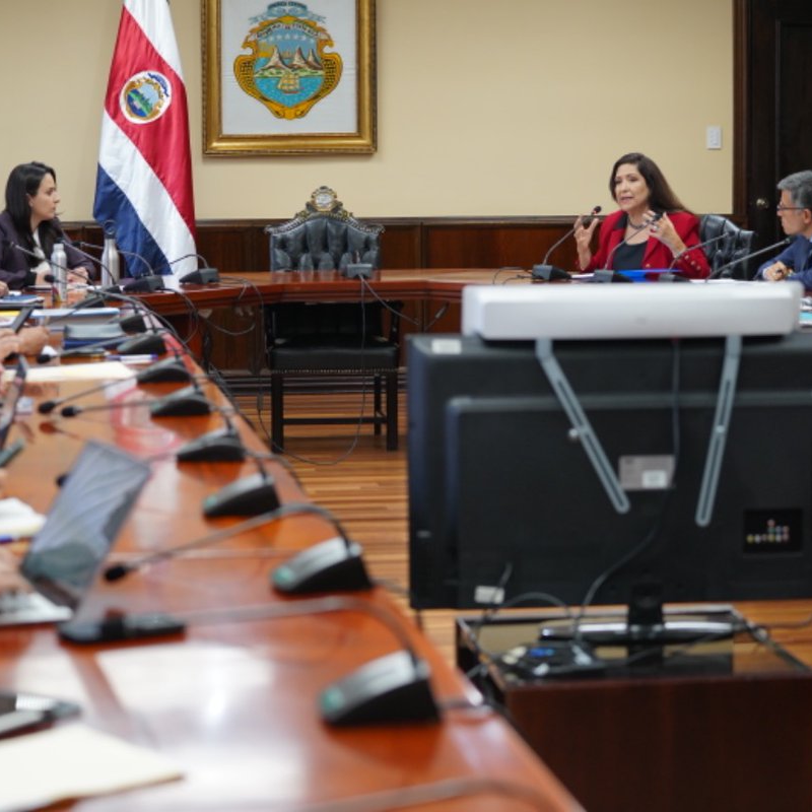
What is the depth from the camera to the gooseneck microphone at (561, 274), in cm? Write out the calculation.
Edges: (601, 206), (535, 281)
True size across the view ≈ 37.0 cm
Size in pixels = sqrt((601 - 535)^2 + (281 - 206)^2) = 100 px
Focal length ≈ 1570 px
Depth = focal length * true size / size in pixels = 1570 * 37.0 / 100 = 580.9 cm
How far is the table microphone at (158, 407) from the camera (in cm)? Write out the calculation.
Edges: (61, 416), (210, 400)
True size across the view ≈ 28.0 cm
Size in pixels = sqrt((210 - 61)^2 + (416 - 400)^2) = 150 px
Depth = focal length * true size / size in pixels = 1570 * 28.0 / 150 = 293.1 cm
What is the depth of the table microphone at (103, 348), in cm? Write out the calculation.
Edges: (53, 350), (167, 346)
True size across the view ≈ 28.1 cm
Size in pixels = sqrt((167 - 53)^2 + (350 - 346)^2) = 114 px
Depth = focal length * true size / size in pixels = 1570 * 28.1 / 114 = 387.0 cm
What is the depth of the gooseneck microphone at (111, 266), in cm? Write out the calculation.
Edges: (73, 242), (166, 286)
True size across the view ≈ 38.0 cm
Size in pixels = sqrt((166 - 73)^2 + (286 - 242)^2) = 103 px
Depth = focal length * true size / size in pixels = 1570 * 38.0 / 103 = 579.2 cm
